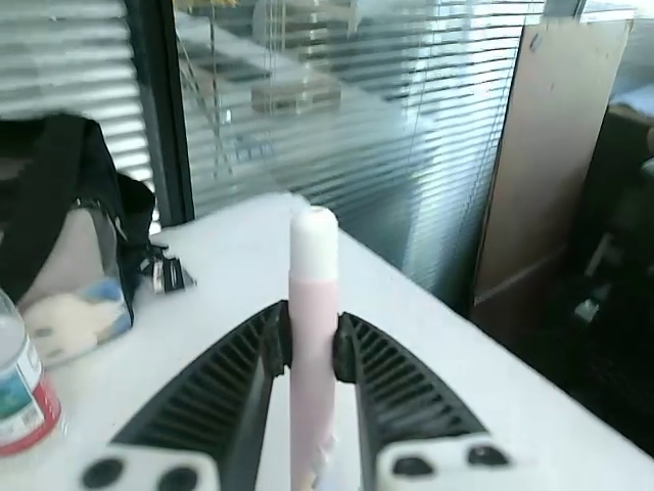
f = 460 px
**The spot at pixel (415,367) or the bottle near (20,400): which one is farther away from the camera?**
the bottle near (20,400)

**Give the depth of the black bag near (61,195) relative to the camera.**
35.2 centimeters

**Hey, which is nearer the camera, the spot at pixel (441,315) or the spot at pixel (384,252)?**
the spot at pixel (441,315)

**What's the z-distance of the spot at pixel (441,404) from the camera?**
9.4 centimeters

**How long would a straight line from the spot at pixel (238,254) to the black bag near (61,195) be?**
26.0 centimeters

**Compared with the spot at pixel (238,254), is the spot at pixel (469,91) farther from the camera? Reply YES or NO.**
YES

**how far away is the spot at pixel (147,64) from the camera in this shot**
50.6 centimeters

